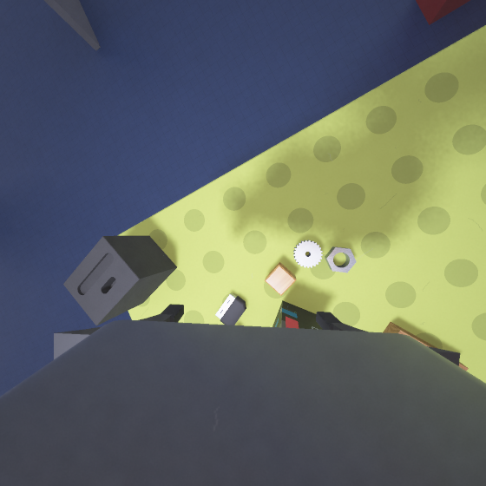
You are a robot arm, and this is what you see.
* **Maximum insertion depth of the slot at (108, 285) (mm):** 12 millimetres
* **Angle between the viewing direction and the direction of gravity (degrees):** 12 deg
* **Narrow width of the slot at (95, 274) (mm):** 12 millimetres
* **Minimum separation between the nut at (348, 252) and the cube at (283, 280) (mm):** 38 millimetres
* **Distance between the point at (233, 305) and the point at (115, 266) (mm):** 133 millimetres
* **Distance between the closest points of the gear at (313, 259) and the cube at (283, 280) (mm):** 13 millimetres
